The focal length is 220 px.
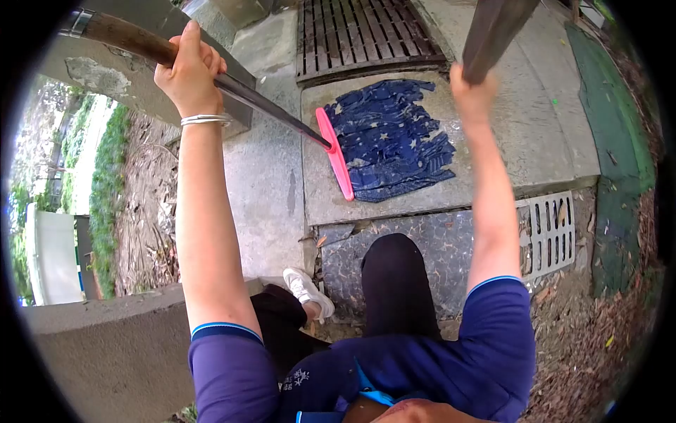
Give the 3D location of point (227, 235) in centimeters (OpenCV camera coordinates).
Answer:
(-13.5, 2.8, 23.4)

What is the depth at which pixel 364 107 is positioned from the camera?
764mm

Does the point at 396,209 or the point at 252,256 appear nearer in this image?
the point at 396,209

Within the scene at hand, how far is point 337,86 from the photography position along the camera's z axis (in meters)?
0.83

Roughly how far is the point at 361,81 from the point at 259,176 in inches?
23.59

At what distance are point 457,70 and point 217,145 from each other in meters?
0.35

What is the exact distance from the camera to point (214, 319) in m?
0.19

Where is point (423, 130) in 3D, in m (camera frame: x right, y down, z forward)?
(0.302, -0.296, 0.716)

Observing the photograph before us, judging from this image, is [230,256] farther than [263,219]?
No

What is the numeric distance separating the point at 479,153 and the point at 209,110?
1.220 feet

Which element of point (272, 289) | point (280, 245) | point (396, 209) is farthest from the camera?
point (280, 245)

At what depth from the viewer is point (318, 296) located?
785 millimetres

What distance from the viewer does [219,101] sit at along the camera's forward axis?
193 mm

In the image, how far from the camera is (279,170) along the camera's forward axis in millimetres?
873

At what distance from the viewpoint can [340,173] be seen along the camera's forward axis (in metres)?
0.75

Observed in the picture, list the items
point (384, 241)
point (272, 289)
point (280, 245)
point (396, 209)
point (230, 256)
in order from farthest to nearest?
1. point (280, 245)
2. point (396, 209)
3. point (272, 289)
4. point (384, 241)
5. point (230, 256)

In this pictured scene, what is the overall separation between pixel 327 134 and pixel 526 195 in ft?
2.75

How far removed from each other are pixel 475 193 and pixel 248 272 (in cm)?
91.0

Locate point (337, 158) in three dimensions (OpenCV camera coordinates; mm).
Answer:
(-13, -185, 742)

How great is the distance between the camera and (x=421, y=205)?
72.1 cm

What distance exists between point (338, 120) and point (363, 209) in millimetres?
351

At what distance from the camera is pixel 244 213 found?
0.90m
